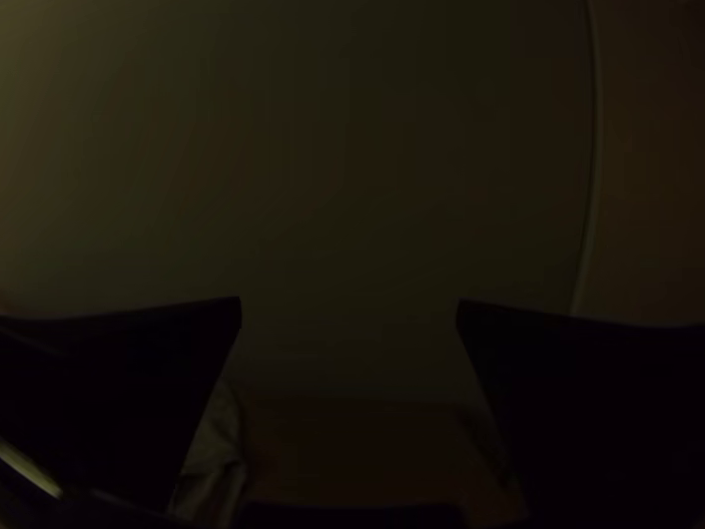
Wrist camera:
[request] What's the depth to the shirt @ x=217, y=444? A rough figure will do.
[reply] 37 cm
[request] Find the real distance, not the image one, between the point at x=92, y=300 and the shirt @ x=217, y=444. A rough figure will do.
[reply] 40 cm
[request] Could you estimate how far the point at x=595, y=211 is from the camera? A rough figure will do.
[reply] 59 cm
